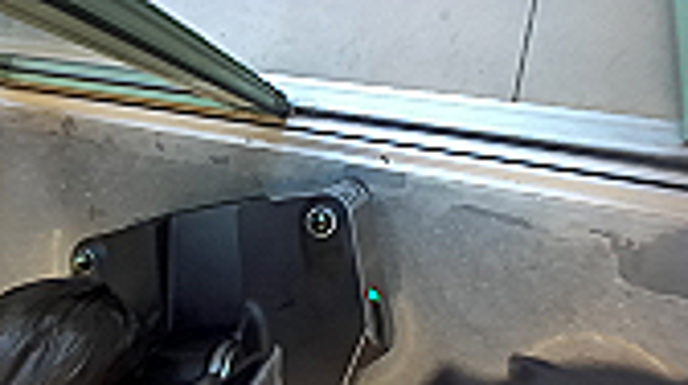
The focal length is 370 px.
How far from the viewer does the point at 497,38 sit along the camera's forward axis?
0.855 metres

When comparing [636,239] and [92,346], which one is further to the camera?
[636,239]

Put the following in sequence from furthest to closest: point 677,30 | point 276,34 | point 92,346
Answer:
point 276,34
point 677,30
point 92,346

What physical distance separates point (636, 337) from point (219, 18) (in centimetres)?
126.4

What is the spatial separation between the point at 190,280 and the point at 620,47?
1047 millimetres

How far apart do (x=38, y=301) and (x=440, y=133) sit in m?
0.813

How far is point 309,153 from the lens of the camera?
0.950m

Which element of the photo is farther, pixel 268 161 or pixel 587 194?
pixel 268 161

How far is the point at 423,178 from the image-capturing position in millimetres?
895

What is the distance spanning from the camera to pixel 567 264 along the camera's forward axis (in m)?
0.821

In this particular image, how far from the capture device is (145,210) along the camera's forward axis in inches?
41.09

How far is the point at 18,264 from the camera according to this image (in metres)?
1.144

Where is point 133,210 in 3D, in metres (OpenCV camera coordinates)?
(-0.596, 0.054, 1.053)

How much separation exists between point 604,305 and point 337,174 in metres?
0.667

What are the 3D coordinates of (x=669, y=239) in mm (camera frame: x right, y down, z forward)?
(690, 100, 778)

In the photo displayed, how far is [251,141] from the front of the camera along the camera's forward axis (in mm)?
973

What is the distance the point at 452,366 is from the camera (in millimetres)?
875

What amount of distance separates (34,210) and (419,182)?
1157mm

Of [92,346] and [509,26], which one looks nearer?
[92,346]

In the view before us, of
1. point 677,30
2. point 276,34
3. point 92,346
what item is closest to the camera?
point 92,346

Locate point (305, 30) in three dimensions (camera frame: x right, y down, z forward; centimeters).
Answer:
(-9.6, -41.7, 95.2)

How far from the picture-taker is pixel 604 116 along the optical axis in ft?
2.517

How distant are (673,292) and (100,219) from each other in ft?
4.737
